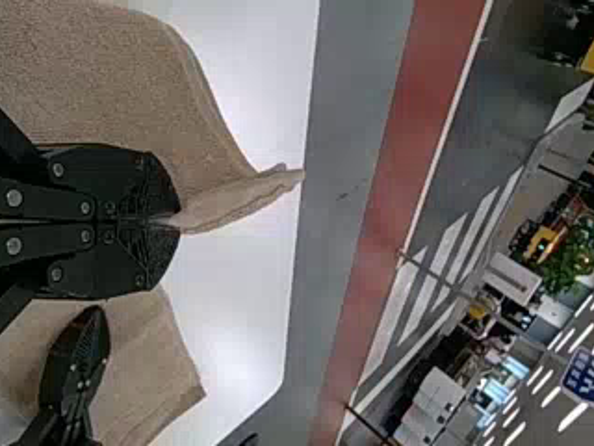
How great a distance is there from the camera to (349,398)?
16.828ft

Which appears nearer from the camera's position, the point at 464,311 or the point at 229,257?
the point at 229,257

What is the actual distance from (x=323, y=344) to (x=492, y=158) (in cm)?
274.1

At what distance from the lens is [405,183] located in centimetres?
301.5

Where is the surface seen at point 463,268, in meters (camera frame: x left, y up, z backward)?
(-2.580, -0.706, -6.122)

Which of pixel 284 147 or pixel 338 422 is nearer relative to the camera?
pixel 284 147

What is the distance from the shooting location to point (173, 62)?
1.055 ft

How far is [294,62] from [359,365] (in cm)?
465.8

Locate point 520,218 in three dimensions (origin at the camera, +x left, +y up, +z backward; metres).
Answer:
(-4.308, 0.089, -7.523)

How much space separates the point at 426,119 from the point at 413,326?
3.728 m

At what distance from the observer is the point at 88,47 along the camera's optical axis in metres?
0.283

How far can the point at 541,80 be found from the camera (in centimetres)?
419.9

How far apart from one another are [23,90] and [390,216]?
9.938 ft

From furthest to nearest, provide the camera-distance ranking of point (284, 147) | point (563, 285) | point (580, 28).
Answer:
point (563, 285)
point (580, 28)
point (284, 147)

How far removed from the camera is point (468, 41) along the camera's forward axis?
258.3 cm

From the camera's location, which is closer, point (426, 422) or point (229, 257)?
point (229, 257)

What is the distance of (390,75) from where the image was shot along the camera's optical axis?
215.6cm

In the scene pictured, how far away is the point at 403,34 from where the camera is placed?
2.044 meters

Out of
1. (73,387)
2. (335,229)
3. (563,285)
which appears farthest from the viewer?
(563,285)

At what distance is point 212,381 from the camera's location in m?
0.663

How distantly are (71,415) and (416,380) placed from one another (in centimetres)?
853.6

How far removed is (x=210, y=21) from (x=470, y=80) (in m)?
3.050

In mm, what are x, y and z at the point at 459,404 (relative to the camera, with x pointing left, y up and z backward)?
(-3097, -3451, -7497)
